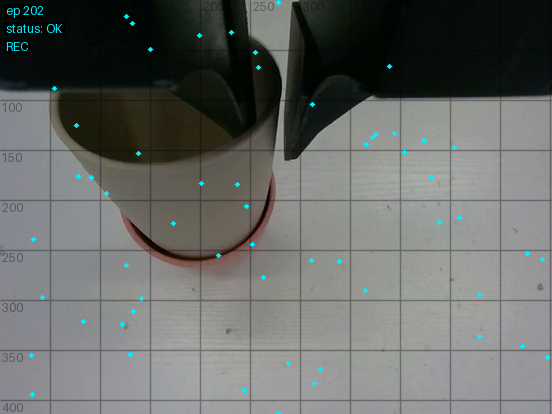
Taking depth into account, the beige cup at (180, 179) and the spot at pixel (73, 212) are 21.9 cm apart.
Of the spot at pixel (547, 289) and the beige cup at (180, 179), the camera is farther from the spot at pixel (547, 289).
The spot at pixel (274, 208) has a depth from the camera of 28.2 cm.
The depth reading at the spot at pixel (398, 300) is 26.0 cm.
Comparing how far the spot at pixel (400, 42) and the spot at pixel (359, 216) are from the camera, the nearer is the spot at pixel (400, 42).
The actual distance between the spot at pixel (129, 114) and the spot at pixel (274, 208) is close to 15.6 cm.
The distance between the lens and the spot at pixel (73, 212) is 27.7 cm.
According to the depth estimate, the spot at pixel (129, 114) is 14.7 cm from the camera.
